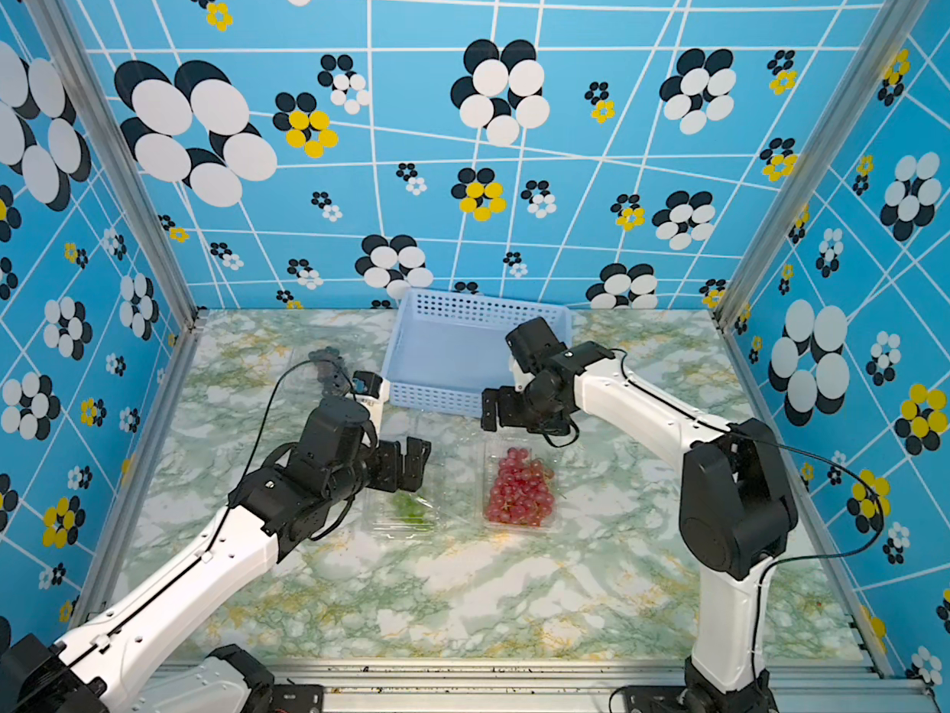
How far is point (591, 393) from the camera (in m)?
0.663
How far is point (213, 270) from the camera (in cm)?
118.7
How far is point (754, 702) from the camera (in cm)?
65.6
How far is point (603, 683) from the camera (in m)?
0.818
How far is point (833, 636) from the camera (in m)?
0.817
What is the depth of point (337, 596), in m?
0.857
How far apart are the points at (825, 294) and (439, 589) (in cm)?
83.4
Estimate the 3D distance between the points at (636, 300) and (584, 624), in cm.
71.2
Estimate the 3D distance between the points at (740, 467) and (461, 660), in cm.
48.0
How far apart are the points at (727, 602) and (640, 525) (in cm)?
35.5
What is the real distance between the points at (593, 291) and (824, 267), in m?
0.413
